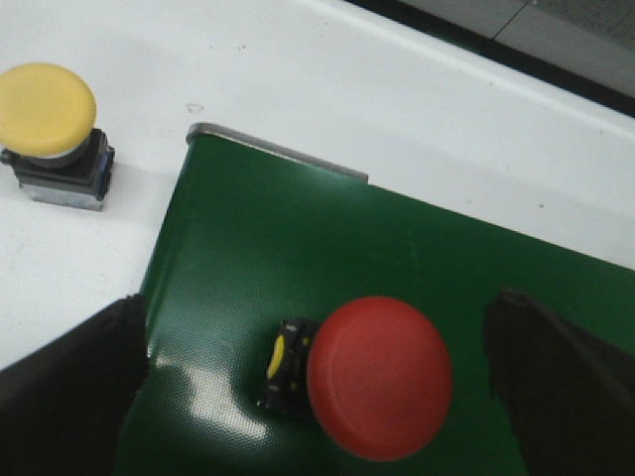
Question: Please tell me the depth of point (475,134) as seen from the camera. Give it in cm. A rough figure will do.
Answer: 34 cm

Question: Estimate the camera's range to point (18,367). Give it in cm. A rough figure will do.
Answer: 7 cm

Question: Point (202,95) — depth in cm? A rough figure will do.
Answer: 29 cm

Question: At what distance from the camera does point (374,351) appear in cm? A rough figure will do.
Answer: 13 cm

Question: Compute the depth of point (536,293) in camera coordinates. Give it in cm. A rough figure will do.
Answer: 23 cm

